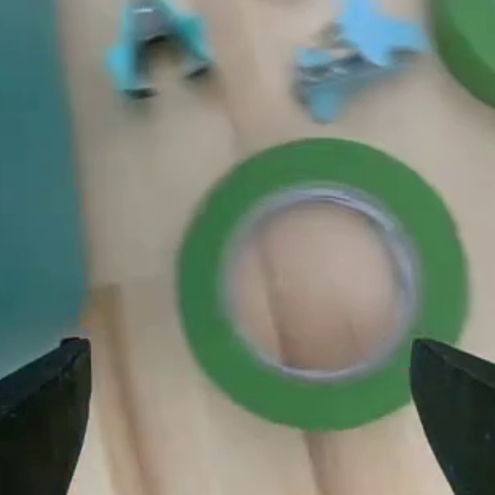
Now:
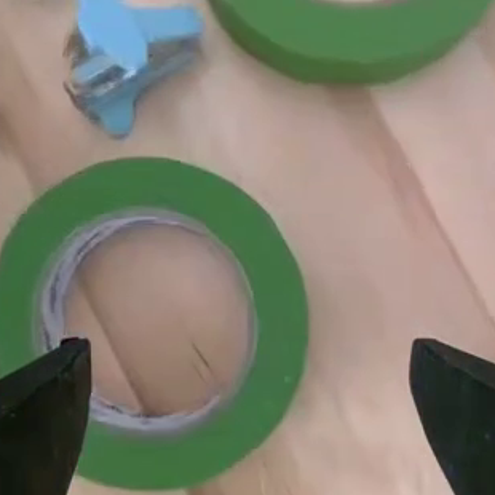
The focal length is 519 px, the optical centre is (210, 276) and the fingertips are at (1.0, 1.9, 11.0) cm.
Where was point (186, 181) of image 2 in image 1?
[386, 170]
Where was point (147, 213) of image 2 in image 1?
[341, 191]
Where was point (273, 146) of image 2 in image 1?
[456, 160]
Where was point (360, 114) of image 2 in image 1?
out of view
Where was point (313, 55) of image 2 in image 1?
out of view
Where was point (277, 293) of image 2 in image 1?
[445, 285]
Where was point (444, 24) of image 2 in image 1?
out of view
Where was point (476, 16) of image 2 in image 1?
out of view
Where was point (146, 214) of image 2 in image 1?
[338, 192]
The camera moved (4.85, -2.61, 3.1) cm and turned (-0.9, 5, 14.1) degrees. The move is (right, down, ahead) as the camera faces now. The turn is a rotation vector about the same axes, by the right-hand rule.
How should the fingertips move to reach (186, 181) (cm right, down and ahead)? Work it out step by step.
In image 1: (386, 170)
Lens distortion: small
Without the rotation = (386, 170) rotated by (0.9, -5, -14.1) degrees = (307, 131)
Parallax in x = 307 - 186 = 121 px
Pixels from centre = 307 - 210 = 97 px
Depth = (focal length · move right - pixels from centre · move ahead) / parallax = (519 · 4.85 - 97 · 3.1) / 121 = (2517.15 - 300.7) / 121 = 2216.45 / 121 = 18.3 cm
Right of the camera = (x - centre x) · depth / focal length = (186 - 210) · 18.3 / 519 = -0.8 cm
Down from the camera = (y - centre y) · depth / focal length = (181 - 276) · 18.3 / 519 = -3.3 cm
From the fingertips = (right, down, depth) - fingertips = (-0.8, -3.3, 18.3) - (1.0, 1.9, 11.0) = (-1.8, -5.2, 7.3) cm
If I closed now, would that point be between the fingertips? no
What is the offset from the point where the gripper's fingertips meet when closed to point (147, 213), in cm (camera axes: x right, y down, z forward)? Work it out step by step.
In image 1: (341, 191)
Lens distortion: small
Without the rotation = (341, 191) rotated by (0.9, -5, -14.1) degrees = (269, 161)
Parallax in x = 269 - 147 = 122 px
Pixels from centre = 269 - 210 = 59 px
Depth = (focal length · move right - pixels from centre · move ahead) / parallax = (519 · 4.85 - 59 · 3.1) / 122 = (2517.15 - 182.9) / 122 = 2334.25 / 122 = 19.1 cm
Right of the camera = (x - centre x) · depth / focal length = (147 - 210) · 19.1 / 519 = -2.3 cm
Down from the camera = (y - centre y) · depth / focal length = (213 - 276) · 19.1 / 519 = -2.3 cm
From the fingertips = (right, down, depth) - fingertips = (-2.3, -2.3, 19.1) - (1.0, 1.9, 11.0) = (-3.3, -4.2, 8.1) cm
If I closed now, would that point be between the fingertips? no
